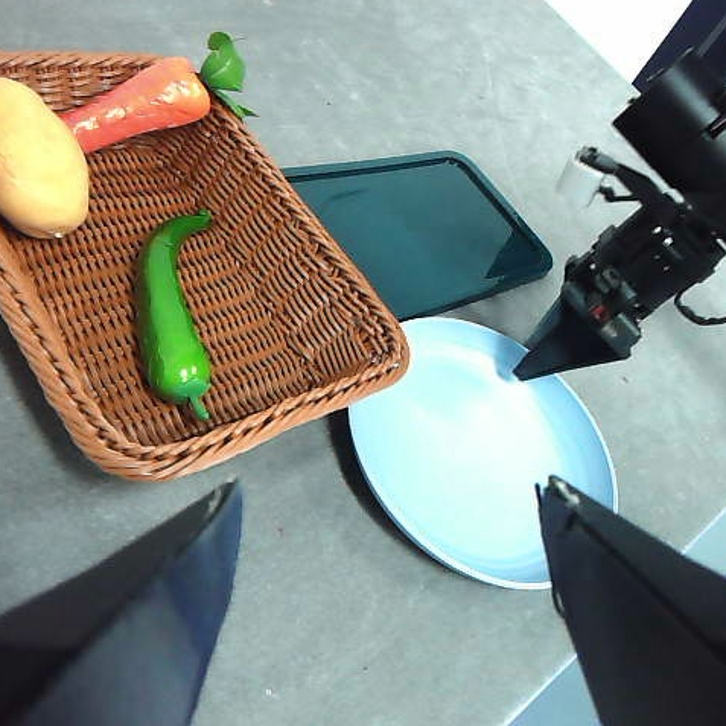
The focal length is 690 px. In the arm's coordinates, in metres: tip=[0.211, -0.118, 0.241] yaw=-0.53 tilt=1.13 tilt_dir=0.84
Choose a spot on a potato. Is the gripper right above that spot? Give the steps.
Potato: at (15, 156)
Spot straight below the gripper: below the image
Error right in the image ~ -0.149 m
Error up in the image ~ 0.252 m
Image right, in the arm's axes = (cos(yaw), sin(yaw)) = (cos(-0.53), sin(-0.53)) = (0.863, -0.506)
Image up, in the arm's axes = (-sin(yaw), cos(yaw)) = (0.506, 0.863)
Move = error right * image right + error up * image up = -0.149 * (0.863, -0.506) + 0.252 * (0.506, 0.863) = (-0.001, 0.293) m
Goal = tip + move = (0.211, -0.118) + (-0.001, 0.293) = (0.210, 0.175) m
Distance to move = sqrt((-0.001)**2 + 0.293**2) = 0.293 m
Lined up (within 0.02 m)? 0.293 >= 0.02, so no
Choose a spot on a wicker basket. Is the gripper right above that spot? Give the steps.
Wicker basket: at (292, 286)
Spot straight below the gripper: below the image
Error right in the image ~ 0.009 m
Error up in the image ~ 0.261 m
Image right, in the arm's axes = (cos(yaw), sin(yaw)) = (cos(-0.53), sin(-0.53)) = (0.863, -0.506)
Image up, in the arm's axes = (-sin(yaw), cos(yaw)) = (0.506, 0.863)
Move = error right * image right + error up * image up = 0.009 * (0.863, -0.506) + 0.261 * (0.506, 0.863) = (0.140, 0.221) m
Goal = tip + move = (0.211, -0.118) + (0.140, 0.221) = (0.351, 0.103) m
Distance to move = sqrt(0.140**2 + 0.221**2) = 0.262 m
Lined up (within 0.02 m)? 0.262 >= 0.02, so no
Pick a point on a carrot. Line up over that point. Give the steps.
Carrot: at (137, 104)
Spot straight below the gripper: below the image
Error right in the image ~ -0.110 m
Error up in the image ~ 0.346 m
Image right, in the arm's axes = (cos(yaw), sin(yaw)) = (cos(-0.53), sin(-0.53)) = (0.863, -0.506)
Image up, in the arm's axes = (-sin(yaw), cos(yaw)) = (0.506, 0.863)
Move = error right * image right + error up * image up = -0.110 * (0.863, -0.506) + 0.346 * (0.506, 0.863) = (0.080, 0.354) m
Goal = tip + move = (0.211, -0.118) + (0.080, 0.354) = (0.291, 0.236) m
Distance to move = sqrt(0.080**2 + 0.354**2) = 0.363 m
Lined up before the move (within 0.02 m)? 0.363 >= 0.02, so no
